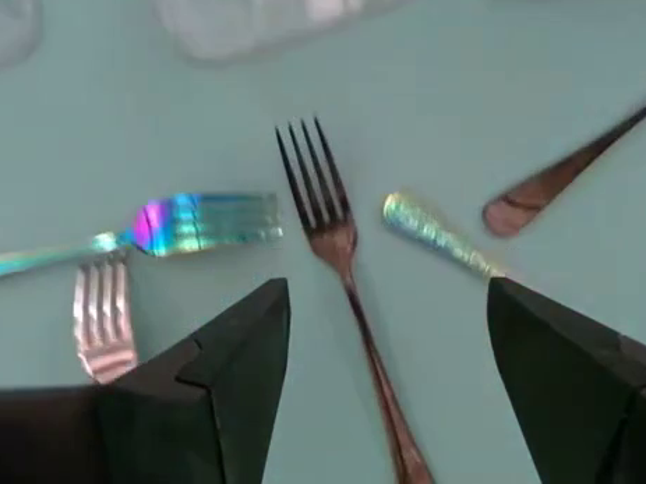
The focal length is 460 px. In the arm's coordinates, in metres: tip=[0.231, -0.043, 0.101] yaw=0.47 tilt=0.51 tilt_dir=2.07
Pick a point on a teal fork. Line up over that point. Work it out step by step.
Teal fork: pixel (98, 247)
Spot straight below the gripper: (374, 306)
Offset right in the picture ≈ -0.130 m
Offset up in the picture ≈ 0.025 m
Picture right, in the arm's axes = (cos(yaw), sin(yaw)) = (cos(0.47), sin(0.47)) = (0.892, 0.453)
Picture up, in the arm's axes = (-sin(yaw), cos(yaw)) = (-0.453, 0.892)
Move = offset right × picture right + offset up × picture up = -0.130 × (0.892, 0.453) + 0.025 × (-0.453, 0.892) = (-0.127, -0.037) m
Target = tip + move = (0.231, -0.043) + (-0.127, -0.037) = (0.104, -0.080) m
Length of the move = √((-0.127)² + (-0.037)²) = 0.132 m
Lined up to begin with (within 0.02 m)? 0.132 ≥ 0.02, so no
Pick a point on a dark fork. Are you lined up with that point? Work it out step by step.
Dark fork: pixel (348, 261)
Spot straight below the gripper: (374, 306)
Offset right in the picture ≈ -0.013 m
Offset up in the picture ≈ 0.020 m
Picture right, in the arm's axes = (cos(yaw), sin(yaw)) = (cos(0.47), sin(0.47)) = (0.892, 0.453)
Picture up, in the arm's axes = (-sin(yaw), cos(yaw)) = (-0.453, 0.892)
Move = offset right × picture right + offset up × picture up = -0.013 × (0.892, 0.453) + 0.020 × (-0.453, 0.892) = (-0.021, 0.012) m
Target = tip + move = (0.231, -0.043) + (-0.021, 0.012) = (0.210, -0.031) m
Length of the move = √((-0.021)² + 0.012²) = 0.024 m
Lined up (within 0.02 m)? 0.024 ≥ 0.02, so no
